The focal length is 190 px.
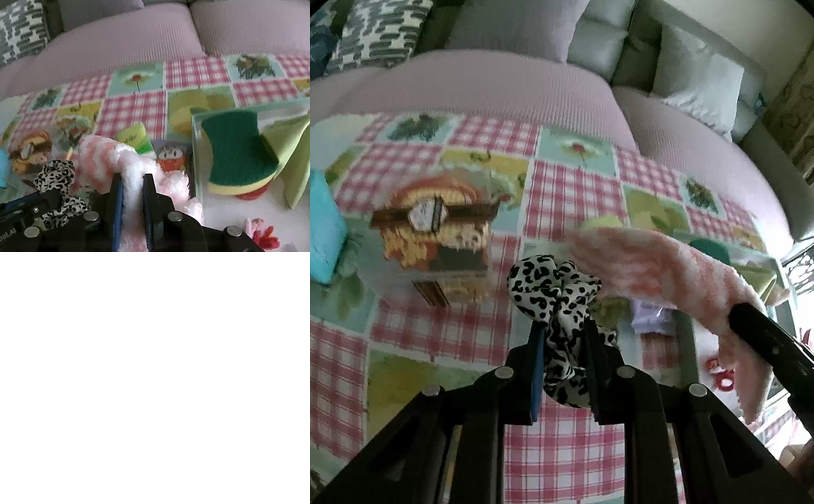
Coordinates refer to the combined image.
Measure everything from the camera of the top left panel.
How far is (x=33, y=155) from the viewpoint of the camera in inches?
9.27

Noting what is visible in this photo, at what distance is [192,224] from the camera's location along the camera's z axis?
73 mm

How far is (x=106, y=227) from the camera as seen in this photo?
71 millimetres

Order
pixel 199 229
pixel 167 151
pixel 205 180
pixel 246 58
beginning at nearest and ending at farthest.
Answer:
pixel 199 229 → pixel 205 180 → pixel 167 151 → pixel 246 58

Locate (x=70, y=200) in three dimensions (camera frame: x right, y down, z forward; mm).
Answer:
(-84, 76, 173)

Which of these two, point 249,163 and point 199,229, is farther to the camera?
point 249,163

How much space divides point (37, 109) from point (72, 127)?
160 millimetres

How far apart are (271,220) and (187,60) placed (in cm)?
32.8

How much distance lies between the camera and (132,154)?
123mm

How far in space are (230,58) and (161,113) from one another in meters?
0.193

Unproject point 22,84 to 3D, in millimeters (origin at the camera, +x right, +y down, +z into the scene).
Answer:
(-475, -154, 567)

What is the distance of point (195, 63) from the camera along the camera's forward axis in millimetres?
372

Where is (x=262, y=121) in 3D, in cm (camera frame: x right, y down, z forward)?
(15.5, -0.7, 24.7)

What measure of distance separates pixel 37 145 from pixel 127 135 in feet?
0.449

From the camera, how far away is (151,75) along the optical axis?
37.9 cm

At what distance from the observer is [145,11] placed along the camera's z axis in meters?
0.692

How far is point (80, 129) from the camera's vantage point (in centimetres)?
33.4

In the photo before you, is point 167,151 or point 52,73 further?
point 52,73

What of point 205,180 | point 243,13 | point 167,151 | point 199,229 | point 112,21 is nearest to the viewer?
point 199,229

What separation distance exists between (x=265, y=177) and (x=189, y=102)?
181 millimetres

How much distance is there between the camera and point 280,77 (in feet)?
0.974

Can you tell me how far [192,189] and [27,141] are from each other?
0.256m

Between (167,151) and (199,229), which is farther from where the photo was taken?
(167,151)
